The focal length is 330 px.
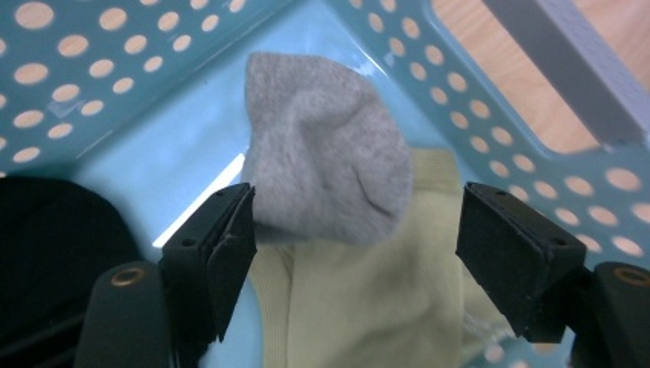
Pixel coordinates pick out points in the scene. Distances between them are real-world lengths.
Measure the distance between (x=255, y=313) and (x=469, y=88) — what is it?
138 mm

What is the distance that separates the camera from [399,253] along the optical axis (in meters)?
0.155

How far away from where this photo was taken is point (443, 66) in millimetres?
140

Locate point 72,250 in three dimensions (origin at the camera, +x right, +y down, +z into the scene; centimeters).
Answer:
(-10.2, 2.7, 13.3)

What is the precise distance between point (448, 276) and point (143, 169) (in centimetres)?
14.6

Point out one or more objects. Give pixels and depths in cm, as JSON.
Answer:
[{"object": "basket", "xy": [98, 69], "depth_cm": 12.2}, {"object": "pale yellow sock", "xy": [361, 299], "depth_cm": 15.2}, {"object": "grey sock", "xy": [325, 174], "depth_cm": 13.4}, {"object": "black garment", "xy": [52, 236], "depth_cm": 13.4}]

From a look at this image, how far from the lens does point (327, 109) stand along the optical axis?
13.4 cm

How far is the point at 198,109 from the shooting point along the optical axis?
15.9cm

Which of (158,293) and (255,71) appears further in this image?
(255,71)

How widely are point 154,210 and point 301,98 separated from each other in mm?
87

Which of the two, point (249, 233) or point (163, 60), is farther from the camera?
point (163, 60)

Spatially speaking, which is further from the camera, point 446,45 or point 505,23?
point 446,45

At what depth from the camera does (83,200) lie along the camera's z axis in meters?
0.138

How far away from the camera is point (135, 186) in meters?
0.153

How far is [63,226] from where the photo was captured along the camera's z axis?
0.134 metres

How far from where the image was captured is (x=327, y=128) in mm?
137

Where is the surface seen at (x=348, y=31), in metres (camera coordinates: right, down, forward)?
(0.012, -0.079, 0.171)

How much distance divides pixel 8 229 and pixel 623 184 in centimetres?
22.9
